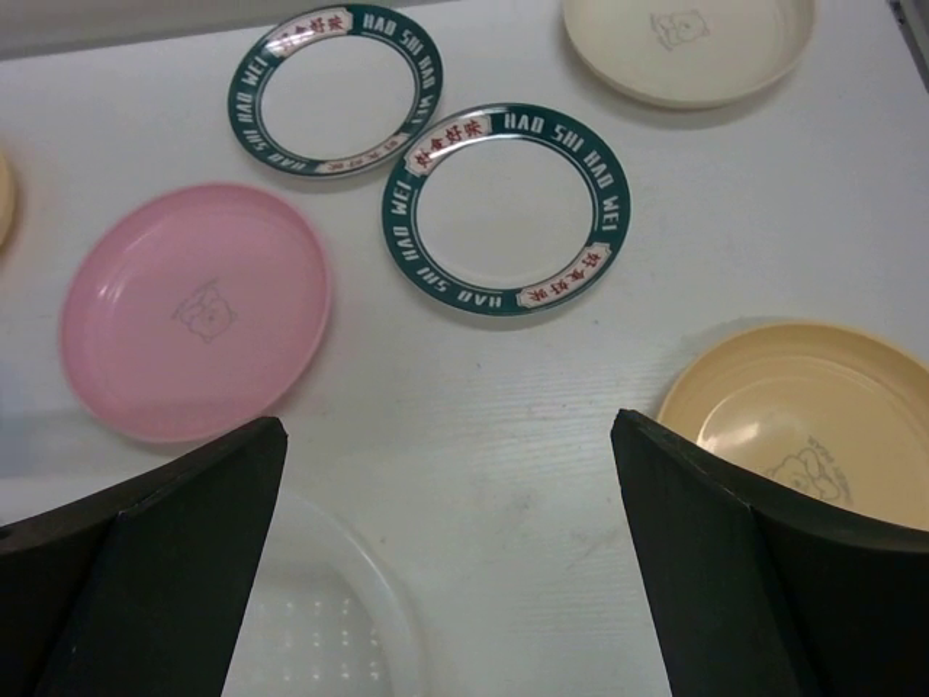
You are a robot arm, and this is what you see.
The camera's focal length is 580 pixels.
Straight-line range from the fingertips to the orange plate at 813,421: 0.309 metres.
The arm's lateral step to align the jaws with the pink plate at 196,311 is 0.193 metres left.
